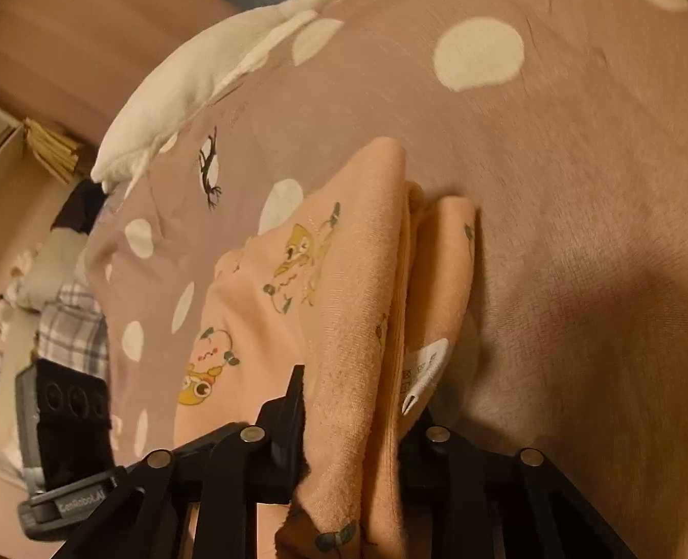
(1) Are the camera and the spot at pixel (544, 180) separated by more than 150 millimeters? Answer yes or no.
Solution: no
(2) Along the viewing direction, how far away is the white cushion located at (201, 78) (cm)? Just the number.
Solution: 41.5
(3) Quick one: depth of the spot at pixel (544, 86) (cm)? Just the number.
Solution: 11.8
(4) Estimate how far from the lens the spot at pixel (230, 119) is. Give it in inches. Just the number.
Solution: 12.7
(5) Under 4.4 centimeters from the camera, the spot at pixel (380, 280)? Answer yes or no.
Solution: no
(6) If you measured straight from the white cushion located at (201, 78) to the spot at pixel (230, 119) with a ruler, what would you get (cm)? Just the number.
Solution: 20.7
